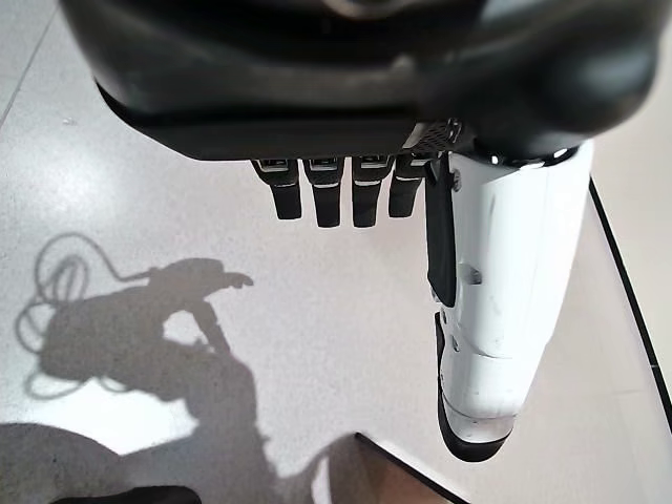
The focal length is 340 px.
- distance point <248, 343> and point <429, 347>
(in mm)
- Roughly 427 millimetres
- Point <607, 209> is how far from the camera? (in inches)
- Roughly 54.6 inches
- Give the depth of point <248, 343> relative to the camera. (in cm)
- Roughly 57.4 centimetres
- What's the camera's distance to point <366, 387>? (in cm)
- Roughly 66.4 centimetres
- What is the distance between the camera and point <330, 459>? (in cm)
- Roughly 57.4 centimetres
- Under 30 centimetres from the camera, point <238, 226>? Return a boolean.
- False
